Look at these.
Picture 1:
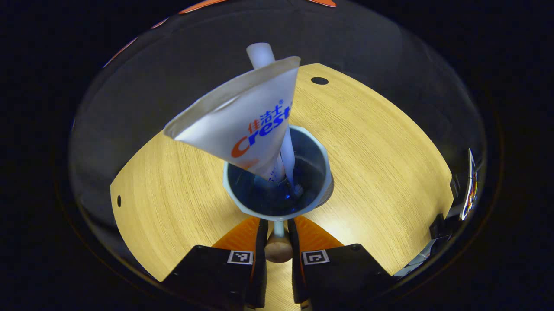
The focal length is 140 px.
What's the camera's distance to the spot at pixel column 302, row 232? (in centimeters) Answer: approximately 8.9 cm
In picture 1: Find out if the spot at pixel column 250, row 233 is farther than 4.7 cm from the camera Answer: yes
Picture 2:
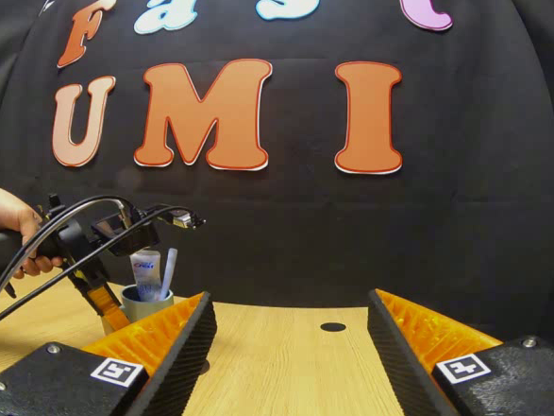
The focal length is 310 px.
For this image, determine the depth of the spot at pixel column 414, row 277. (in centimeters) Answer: approximately 63.2 cm
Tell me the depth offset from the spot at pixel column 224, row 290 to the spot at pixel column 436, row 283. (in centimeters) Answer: approximately -9.9 cm
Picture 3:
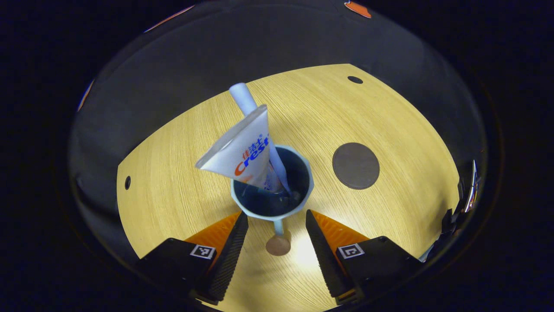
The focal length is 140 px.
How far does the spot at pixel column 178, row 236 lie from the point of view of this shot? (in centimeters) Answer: approximately 20.0 cm
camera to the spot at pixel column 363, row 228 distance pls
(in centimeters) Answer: approximately 18.3 cm
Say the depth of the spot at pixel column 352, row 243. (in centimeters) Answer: approximately 7.6 cm
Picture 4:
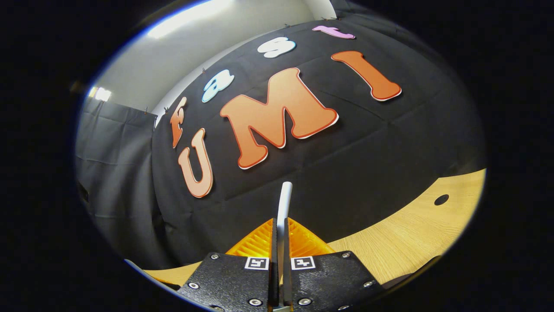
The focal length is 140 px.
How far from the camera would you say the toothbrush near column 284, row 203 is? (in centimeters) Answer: approximately 15.0 cm
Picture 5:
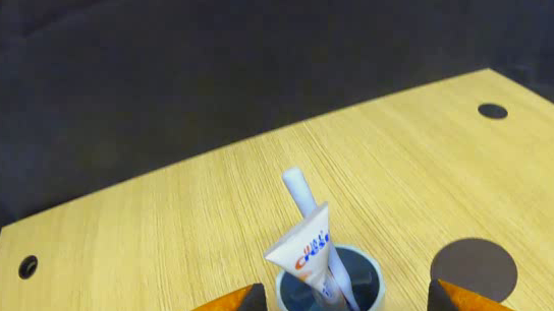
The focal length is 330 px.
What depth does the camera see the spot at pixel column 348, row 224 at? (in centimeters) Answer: approximately 28.7 cm
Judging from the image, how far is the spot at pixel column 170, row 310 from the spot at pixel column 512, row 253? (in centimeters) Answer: approximately 30.3 cm
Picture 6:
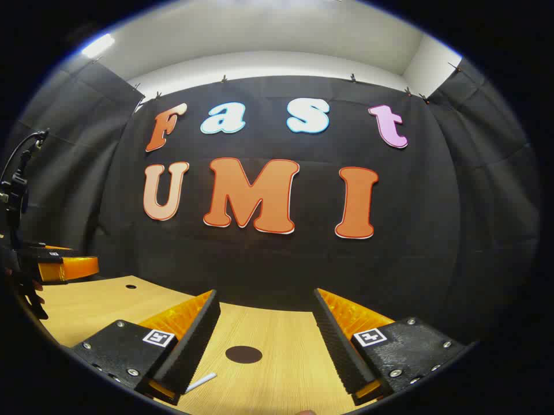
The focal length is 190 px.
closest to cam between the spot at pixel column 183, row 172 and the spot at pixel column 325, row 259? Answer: the spot at pixel column 325, row 259
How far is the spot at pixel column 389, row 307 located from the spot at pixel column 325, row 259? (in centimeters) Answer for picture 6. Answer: approximately 40.2 cm
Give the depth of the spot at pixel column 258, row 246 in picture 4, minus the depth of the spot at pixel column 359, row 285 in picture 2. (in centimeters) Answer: -57.6 cm
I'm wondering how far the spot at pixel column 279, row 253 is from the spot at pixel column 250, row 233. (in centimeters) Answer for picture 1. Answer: approximately 2.9 cm
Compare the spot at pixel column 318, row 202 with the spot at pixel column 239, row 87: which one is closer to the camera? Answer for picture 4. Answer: the spot at pixel column 318, row 202
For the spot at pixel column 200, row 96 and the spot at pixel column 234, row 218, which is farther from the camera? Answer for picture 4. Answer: the spot at pixel column 200, row 96
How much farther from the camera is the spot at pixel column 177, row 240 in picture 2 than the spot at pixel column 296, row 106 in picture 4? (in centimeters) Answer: 32.8 cm
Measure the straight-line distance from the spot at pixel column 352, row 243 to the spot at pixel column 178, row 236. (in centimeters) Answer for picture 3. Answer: approximately 32.4 cm
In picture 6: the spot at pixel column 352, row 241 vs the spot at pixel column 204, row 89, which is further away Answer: the spot at pixel column 204, row 89
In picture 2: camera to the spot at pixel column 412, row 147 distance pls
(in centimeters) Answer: approximately 60.7 cm
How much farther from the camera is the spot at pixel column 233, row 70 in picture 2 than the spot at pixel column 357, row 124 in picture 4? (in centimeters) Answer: 32.2 cm
